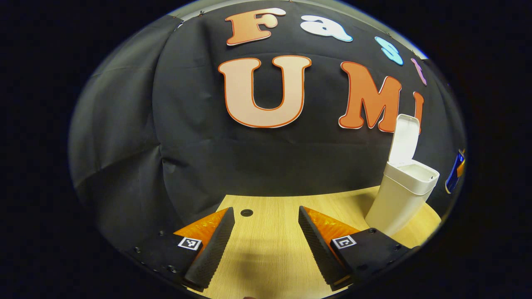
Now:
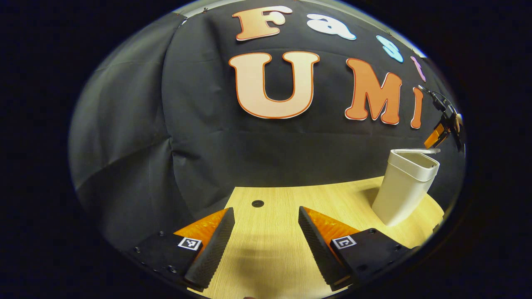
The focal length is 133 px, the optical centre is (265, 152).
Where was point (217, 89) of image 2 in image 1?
[208, 97]
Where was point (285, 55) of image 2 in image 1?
[275, 60]
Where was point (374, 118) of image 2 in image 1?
[370, 126]
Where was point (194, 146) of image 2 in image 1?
[183, 154]
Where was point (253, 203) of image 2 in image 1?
[242, 212]
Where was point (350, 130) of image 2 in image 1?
[345, 139]
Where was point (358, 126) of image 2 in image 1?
[352, 135]
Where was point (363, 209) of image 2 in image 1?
[356, 220]
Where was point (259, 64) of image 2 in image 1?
[248, 70]
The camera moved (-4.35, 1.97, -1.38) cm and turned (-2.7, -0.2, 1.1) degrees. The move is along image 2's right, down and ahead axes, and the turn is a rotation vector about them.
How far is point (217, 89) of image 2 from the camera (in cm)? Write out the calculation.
In image 1: (208, 97)
Lens distortion: too large to triangulate
Depth by eye ≈ 47.3 cm
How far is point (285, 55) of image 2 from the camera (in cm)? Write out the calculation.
In image 1: (275, 60)
Lens distortion: too large to triangulate
Depth by eye ≈ 37.1 cm
